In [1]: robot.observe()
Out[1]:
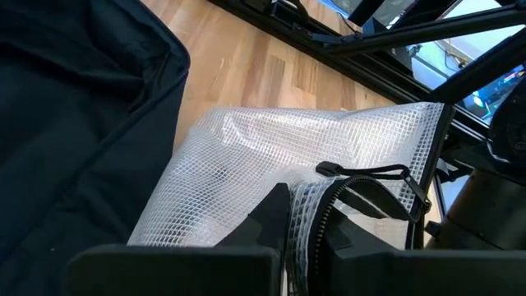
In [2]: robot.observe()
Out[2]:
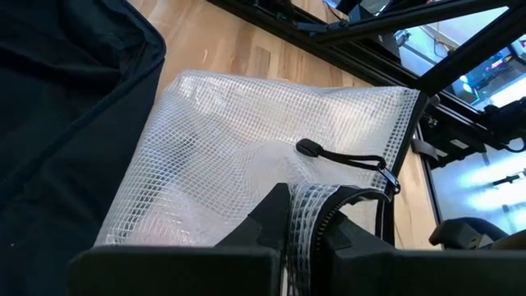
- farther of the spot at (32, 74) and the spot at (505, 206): spot at (505, 206)
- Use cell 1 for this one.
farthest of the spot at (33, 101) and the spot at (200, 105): spot at (200, 105)
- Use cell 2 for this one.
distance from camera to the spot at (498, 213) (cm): 230.2
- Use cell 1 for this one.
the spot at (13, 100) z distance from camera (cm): 21.4
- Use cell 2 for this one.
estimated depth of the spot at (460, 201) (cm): 214.3
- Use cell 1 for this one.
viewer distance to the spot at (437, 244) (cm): 22.1
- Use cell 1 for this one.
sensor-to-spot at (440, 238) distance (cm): 22.2
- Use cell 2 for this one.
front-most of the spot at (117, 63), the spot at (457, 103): spot at (117, 63)
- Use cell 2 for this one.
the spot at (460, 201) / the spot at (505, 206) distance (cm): 67.9
